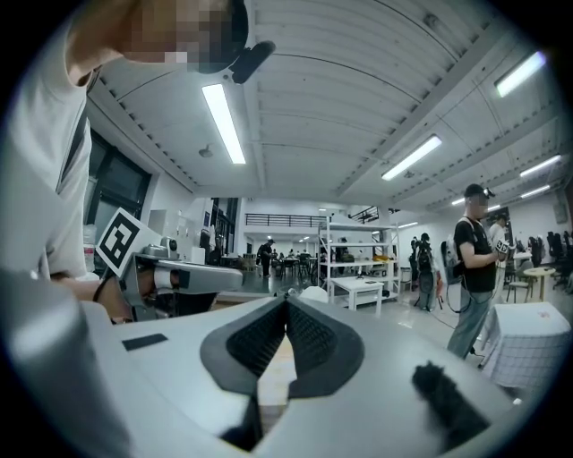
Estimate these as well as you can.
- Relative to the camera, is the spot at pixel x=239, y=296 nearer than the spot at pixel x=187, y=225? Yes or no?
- No
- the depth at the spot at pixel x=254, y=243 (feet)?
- Approximately 15.2 feet
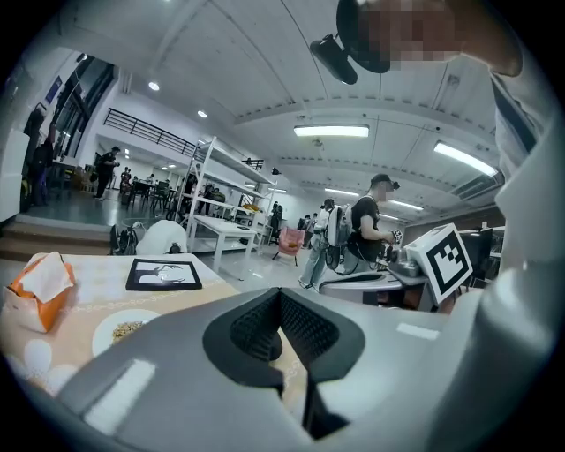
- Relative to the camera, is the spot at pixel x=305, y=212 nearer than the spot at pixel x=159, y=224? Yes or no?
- No
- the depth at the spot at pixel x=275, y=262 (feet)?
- Approximately 9.6 feet
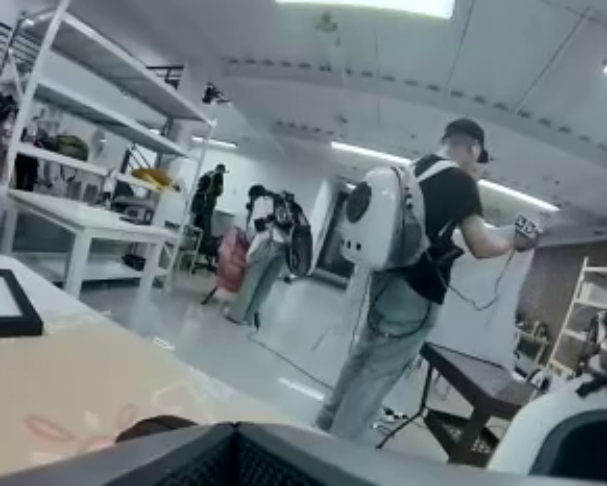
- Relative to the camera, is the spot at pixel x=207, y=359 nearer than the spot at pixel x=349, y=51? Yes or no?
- Yes
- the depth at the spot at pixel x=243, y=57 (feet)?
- Approximately 11.0 feet
